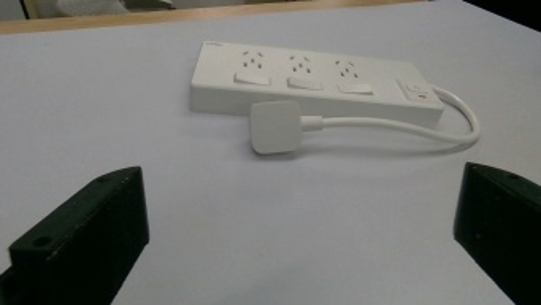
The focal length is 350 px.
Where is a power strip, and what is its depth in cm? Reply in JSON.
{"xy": [338, 84], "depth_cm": 29.4}
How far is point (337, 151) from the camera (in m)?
0.266
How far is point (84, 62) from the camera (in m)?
0.324
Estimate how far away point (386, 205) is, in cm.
22.8
